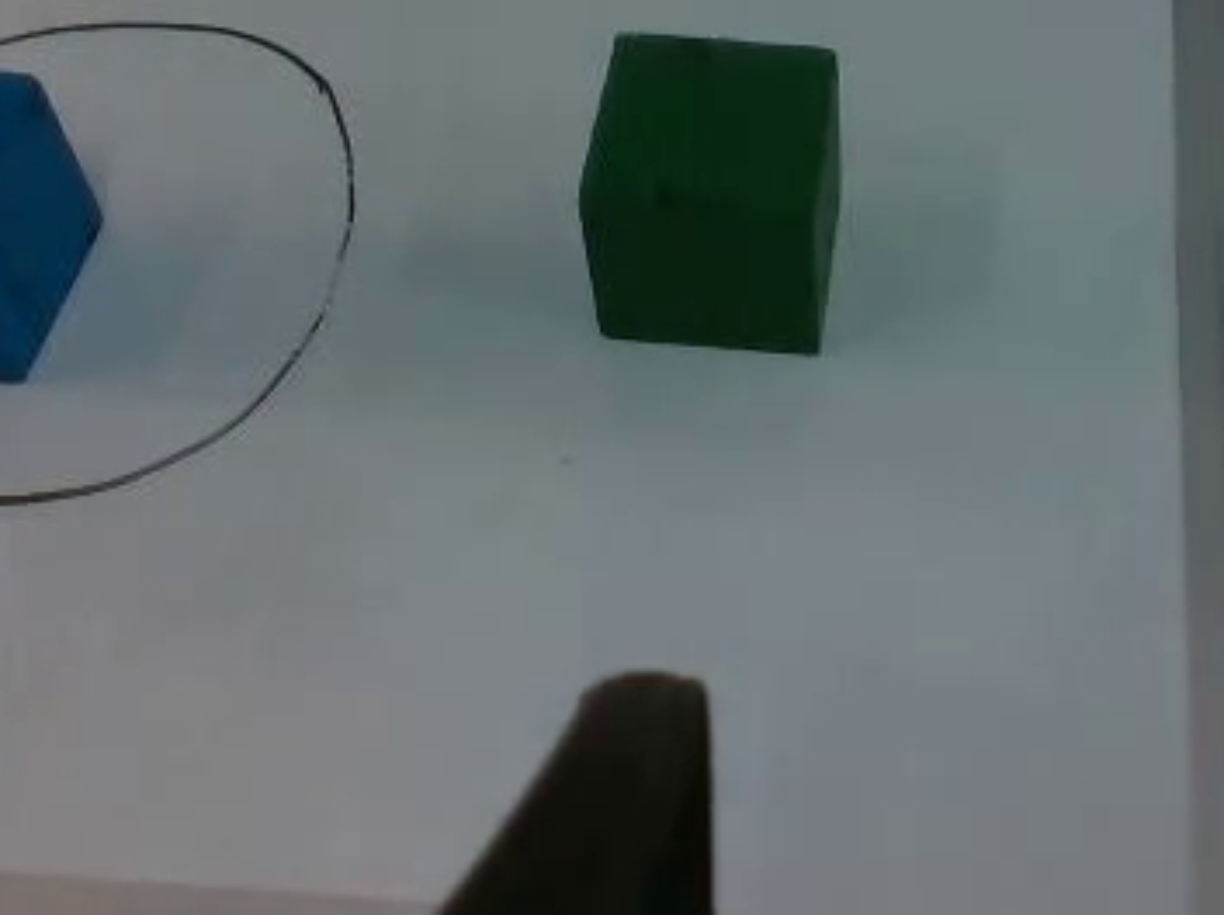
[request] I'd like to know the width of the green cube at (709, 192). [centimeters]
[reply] roughly 5.4 cm
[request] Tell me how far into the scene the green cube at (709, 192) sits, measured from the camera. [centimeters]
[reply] 43.2 cm, roughly.
